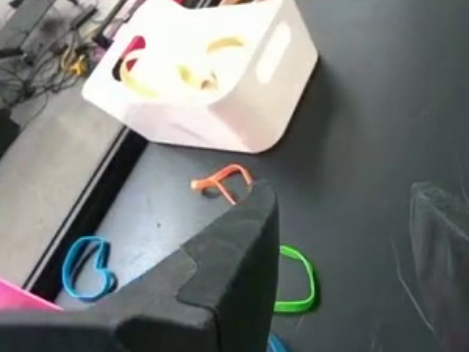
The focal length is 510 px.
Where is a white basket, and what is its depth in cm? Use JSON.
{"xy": [230, 118], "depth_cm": 39.3}
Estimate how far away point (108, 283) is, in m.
0.423
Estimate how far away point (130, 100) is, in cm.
43.8
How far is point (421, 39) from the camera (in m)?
0.428
